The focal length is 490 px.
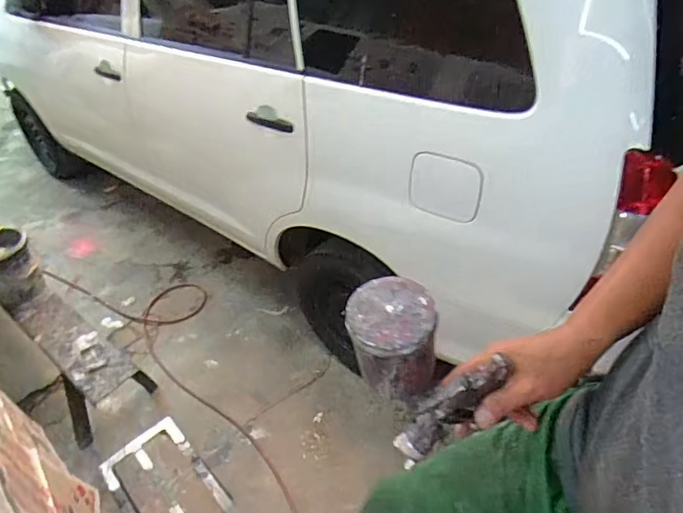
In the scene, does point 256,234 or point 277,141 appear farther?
point 256,234

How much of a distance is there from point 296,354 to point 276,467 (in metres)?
0.60

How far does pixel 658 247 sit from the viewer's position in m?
0.46

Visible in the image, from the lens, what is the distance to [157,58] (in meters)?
2.04

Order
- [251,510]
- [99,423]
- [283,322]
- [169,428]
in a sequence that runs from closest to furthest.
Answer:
[169,428], [251,510], [99,423], [283,322]

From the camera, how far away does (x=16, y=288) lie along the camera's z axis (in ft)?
6.55

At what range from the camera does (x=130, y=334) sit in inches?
97.35

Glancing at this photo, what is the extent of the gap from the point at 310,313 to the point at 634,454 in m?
1.97

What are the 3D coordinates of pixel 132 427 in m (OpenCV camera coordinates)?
(-0.898, 0.735, 2.106)

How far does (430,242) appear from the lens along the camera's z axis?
1532mm

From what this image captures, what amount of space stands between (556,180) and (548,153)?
0.420 feet

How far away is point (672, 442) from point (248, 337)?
2.24 meters

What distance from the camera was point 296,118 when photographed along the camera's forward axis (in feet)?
5.34

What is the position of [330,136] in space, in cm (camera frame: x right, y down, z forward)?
(-3.4, -38.8, 159.8)

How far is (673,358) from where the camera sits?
287mm

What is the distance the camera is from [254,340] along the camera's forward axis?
94.88 inches

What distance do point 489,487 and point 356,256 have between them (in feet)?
4.38

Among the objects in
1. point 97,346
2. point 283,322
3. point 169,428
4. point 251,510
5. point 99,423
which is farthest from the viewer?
point 283,322

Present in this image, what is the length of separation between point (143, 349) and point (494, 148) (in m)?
1.82

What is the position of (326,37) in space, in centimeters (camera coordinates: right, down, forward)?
(-6.6, -98.6, 222.2)

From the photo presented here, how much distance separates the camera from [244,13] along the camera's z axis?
8.098 feet

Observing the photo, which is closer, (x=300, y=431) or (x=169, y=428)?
(x=169, y=428)
